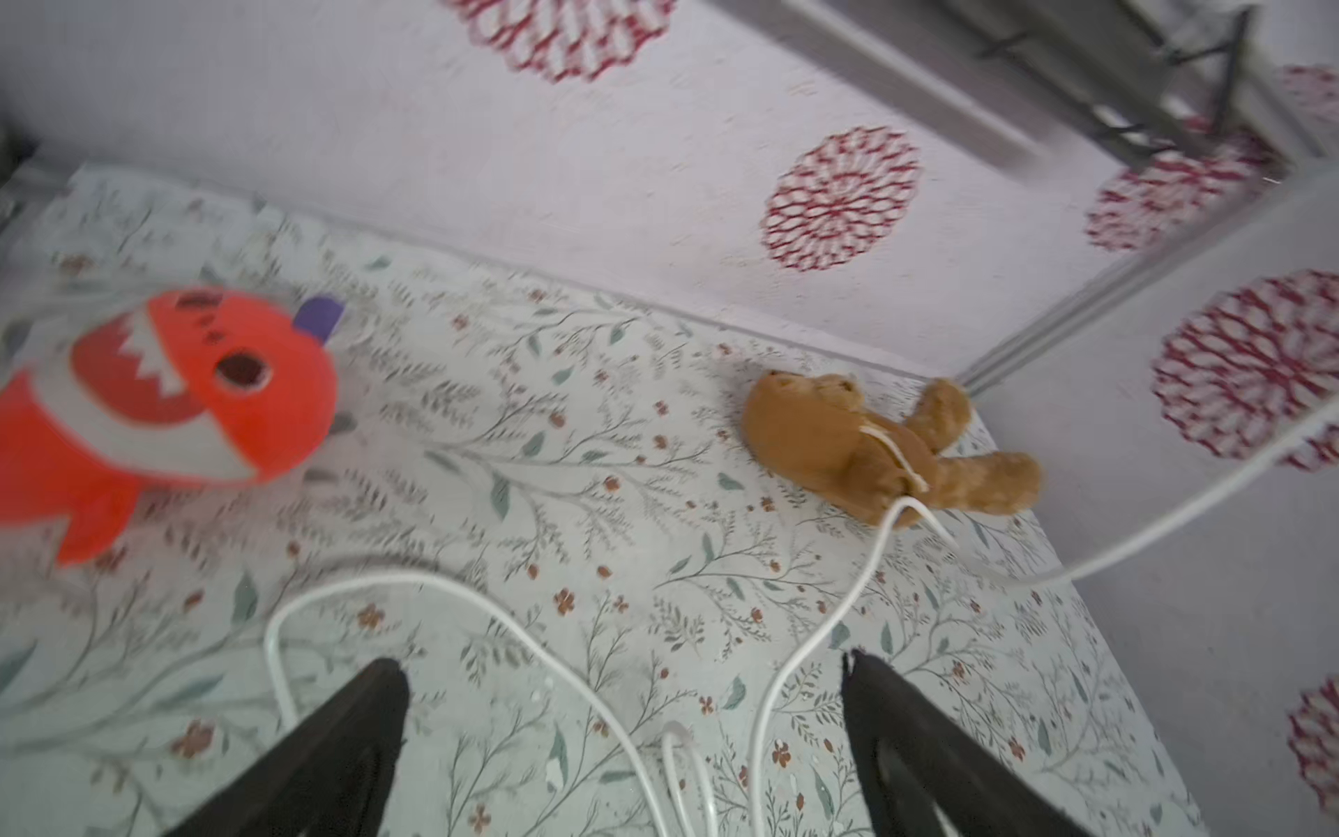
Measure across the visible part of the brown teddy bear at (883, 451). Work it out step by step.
Actual span ~ 30.8 cm
Edge pixels: (745, 444), (1036, 460)
Span in pixels = sqrt((1036 - 745)**2 + (460 - 444)**2) = 291 px
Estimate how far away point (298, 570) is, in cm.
28.4
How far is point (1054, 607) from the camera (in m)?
0.572
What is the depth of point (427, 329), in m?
0.405
